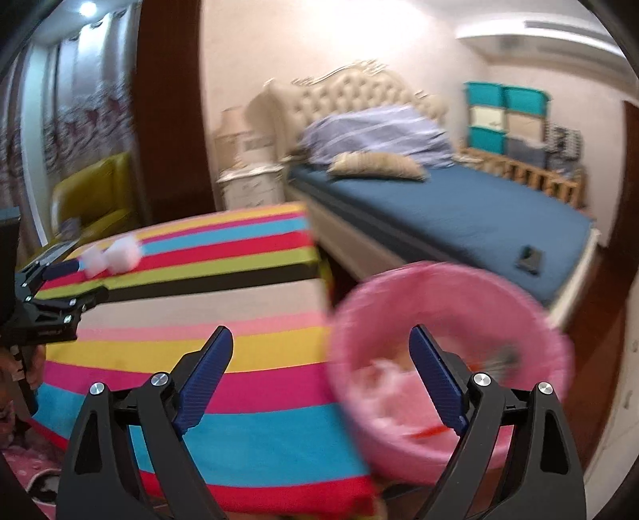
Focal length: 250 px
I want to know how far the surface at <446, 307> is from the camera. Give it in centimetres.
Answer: Maybe 29.7cm.
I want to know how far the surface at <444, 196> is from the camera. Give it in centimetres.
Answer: Maybe 104.6cm.
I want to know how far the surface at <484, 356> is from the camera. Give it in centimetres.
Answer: Maybe 26.5cm.
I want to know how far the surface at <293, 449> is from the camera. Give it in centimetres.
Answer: Maybe 14.1cm.
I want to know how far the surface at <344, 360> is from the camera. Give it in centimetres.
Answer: Maybe 20.2cm.
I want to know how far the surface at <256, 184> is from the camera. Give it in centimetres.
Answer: Maybe 169.3cm.
